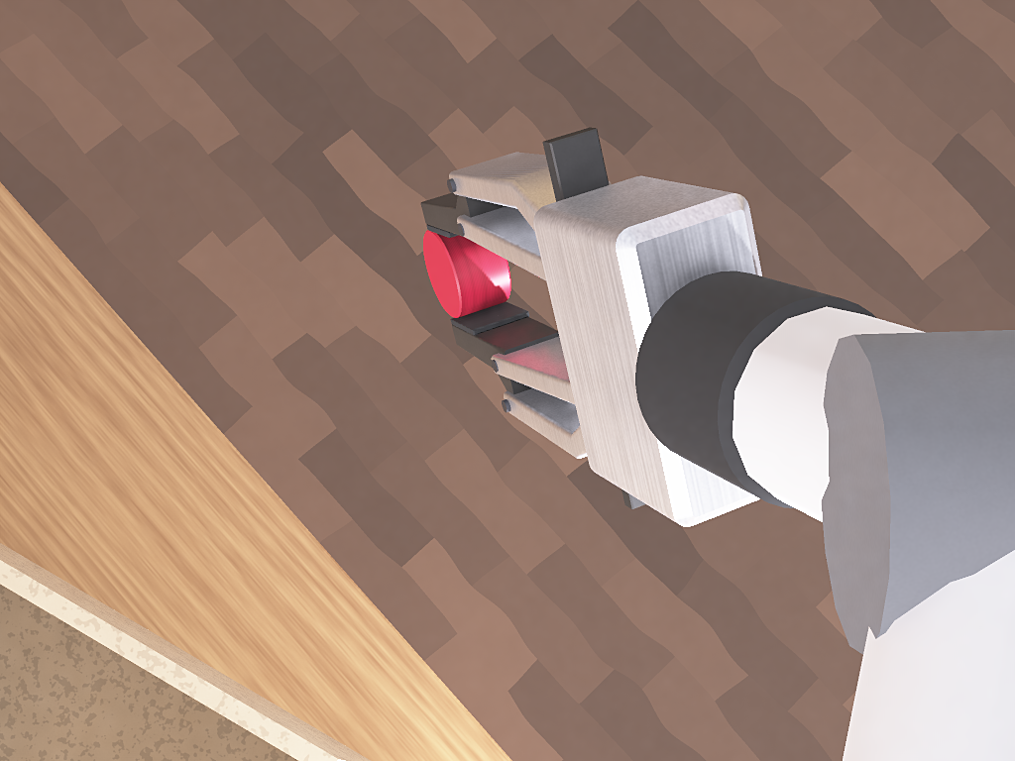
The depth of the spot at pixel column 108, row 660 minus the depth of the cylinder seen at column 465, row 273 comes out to 0.27 m.
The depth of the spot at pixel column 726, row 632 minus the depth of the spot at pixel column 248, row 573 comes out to 0.81 m.
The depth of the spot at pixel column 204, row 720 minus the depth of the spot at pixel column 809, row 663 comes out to -0.82 m.
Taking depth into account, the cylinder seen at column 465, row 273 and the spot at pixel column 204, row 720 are 0.37 m apart.
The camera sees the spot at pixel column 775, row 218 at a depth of 1.78 m.
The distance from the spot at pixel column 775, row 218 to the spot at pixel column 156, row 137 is 0.73 m.
